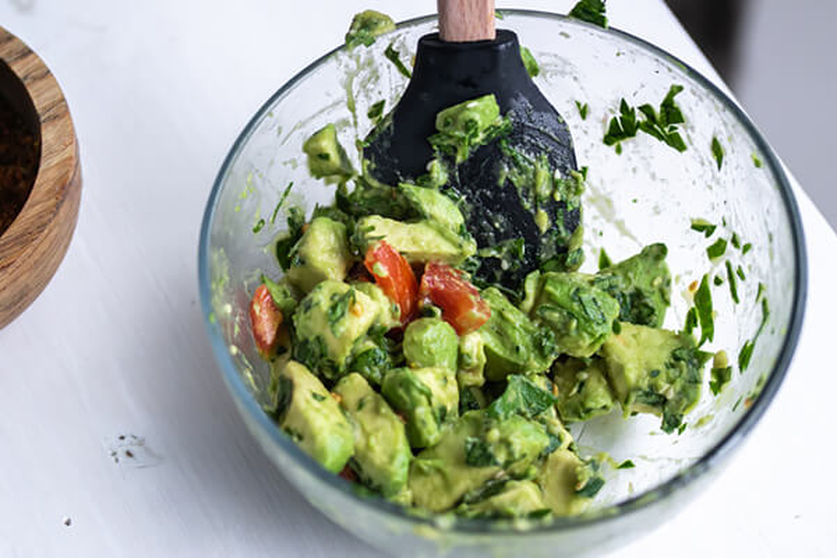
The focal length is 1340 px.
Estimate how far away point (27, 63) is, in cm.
45.8
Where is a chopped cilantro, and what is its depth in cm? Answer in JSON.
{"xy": [705, 310], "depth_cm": 44.4}
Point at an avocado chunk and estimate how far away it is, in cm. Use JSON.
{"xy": [473, 458], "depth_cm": 38.3}
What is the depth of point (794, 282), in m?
0.385
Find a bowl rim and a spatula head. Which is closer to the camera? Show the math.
Bowl rim: pixel (508, 525), depth: about 34.1 cm
Spatula head: pixel (493, 158), depth: about 44.3 cm
Comparison: 34.1 < 44.3
Closer to the camera: bowl rim
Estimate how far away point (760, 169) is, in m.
0.407
